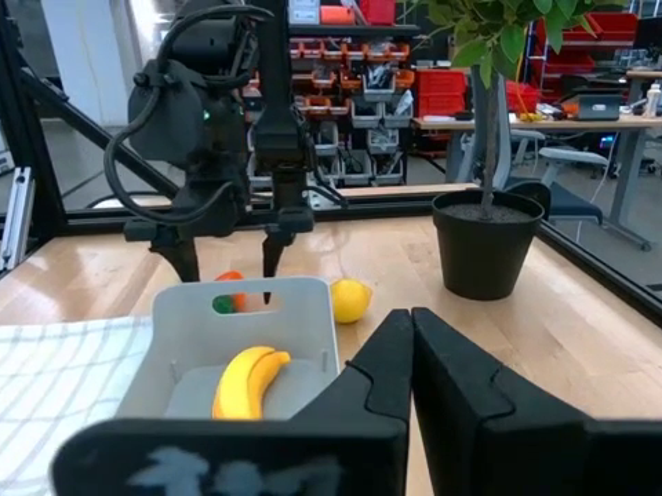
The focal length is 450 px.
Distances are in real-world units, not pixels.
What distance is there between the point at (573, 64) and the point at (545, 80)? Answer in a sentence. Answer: From the point at (573, 64) to the point at (545, 80) it is 612 mm.
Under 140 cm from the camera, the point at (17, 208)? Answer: Yes
